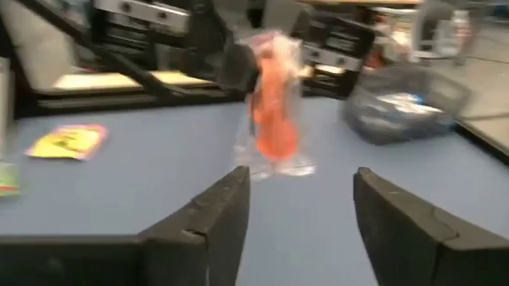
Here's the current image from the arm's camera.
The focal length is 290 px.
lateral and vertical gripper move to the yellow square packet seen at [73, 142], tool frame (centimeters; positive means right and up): (-30, -11)
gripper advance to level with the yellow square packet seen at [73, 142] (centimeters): 27
